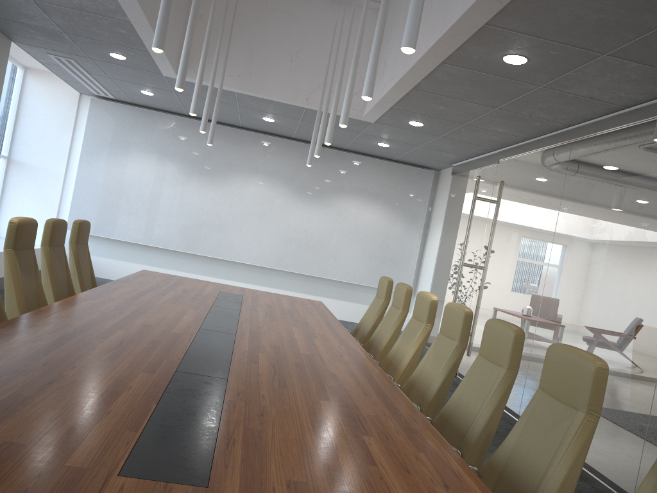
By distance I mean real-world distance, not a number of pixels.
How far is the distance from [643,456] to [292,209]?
24.7ft

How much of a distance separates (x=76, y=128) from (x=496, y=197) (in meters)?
7.63

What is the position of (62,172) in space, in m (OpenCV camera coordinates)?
(-4.92, -1.36, 10.52)

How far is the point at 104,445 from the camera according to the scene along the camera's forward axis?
6.03 ft

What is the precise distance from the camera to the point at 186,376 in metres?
2.80

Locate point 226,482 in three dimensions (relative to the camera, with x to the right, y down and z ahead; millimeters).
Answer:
(-314, 724, 1747)

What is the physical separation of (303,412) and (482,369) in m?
1.46

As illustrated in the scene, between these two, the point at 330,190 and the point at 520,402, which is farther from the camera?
the point at 330,190

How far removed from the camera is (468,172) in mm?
9681

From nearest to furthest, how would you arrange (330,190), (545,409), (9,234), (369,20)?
1. (545,409)
2. (9,234)
3. (369,20)
4. (330,190)

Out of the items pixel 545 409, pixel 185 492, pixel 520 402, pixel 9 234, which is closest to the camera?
pixel 185 492

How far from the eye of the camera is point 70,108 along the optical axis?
1050 centimetres

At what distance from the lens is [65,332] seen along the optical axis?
3220 millimetres

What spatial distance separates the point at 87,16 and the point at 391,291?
437 centimetres

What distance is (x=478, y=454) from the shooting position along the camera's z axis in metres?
3.22

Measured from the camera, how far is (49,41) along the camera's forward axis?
7226 mm

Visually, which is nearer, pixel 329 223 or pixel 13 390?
pixel 13 390

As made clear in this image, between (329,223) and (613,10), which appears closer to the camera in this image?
(613,10)

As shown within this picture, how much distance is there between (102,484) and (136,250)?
9.68m

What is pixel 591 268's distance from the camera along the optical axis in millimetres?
5679

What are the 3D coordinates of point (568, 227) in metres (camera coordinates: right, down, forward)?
(2.64, -0.21, 6.24)

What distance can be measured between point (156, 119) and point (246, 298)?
5.63 metres

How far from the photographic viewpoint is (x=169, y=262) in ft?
35.6
